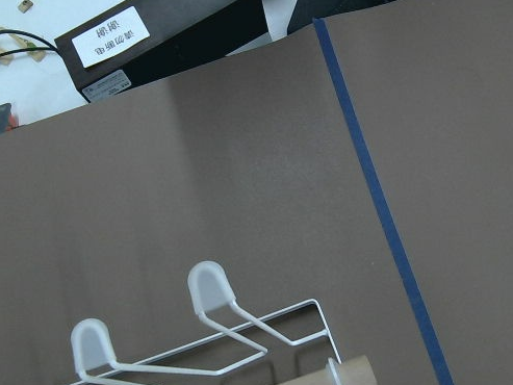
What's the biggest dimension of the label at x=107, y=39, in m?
0.080
